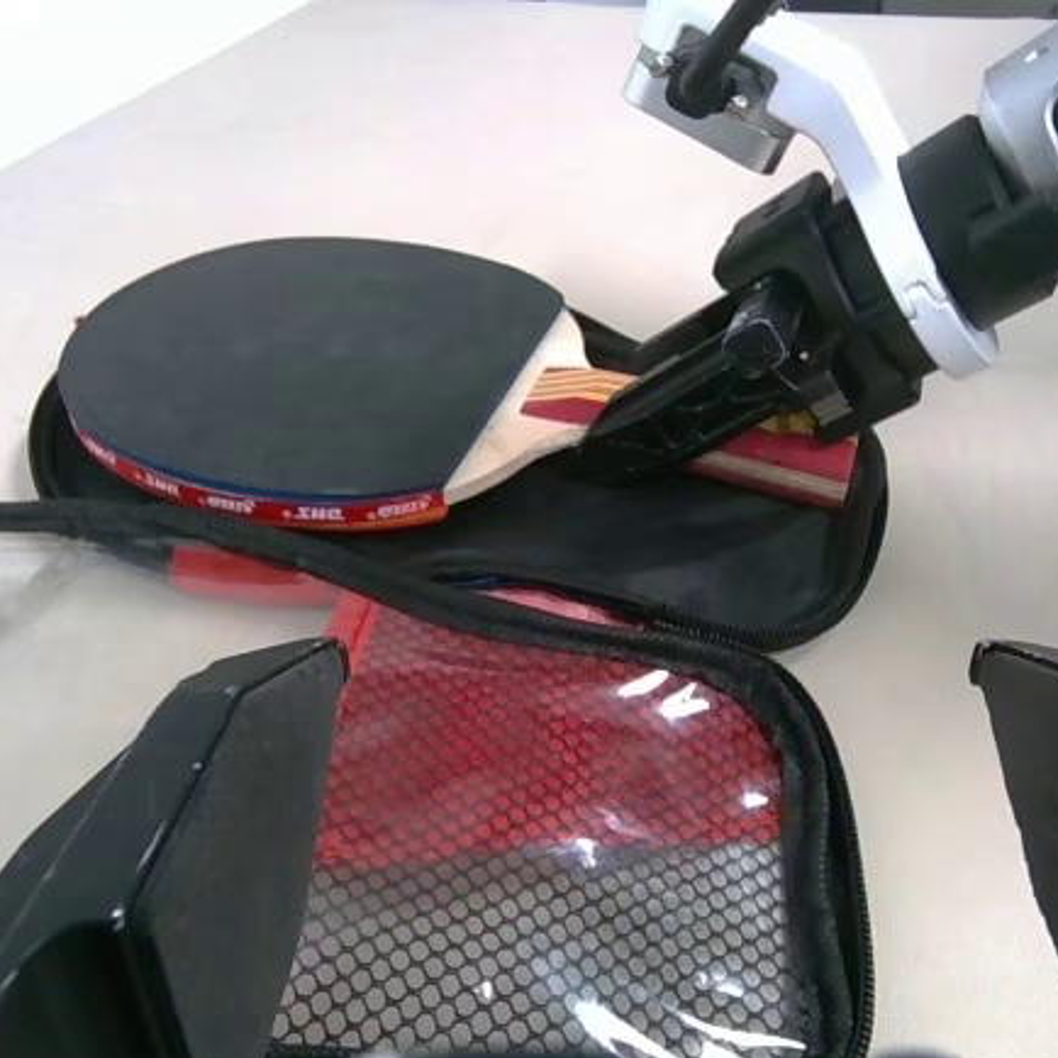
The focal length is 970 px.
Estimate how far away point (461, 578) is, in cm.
24.2
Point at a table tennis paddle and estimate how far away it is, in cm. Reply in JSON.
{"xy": [303, 369], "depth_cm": 28.9}
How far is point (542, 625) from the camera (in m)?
0.225
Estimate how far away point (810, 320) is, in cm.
23.5
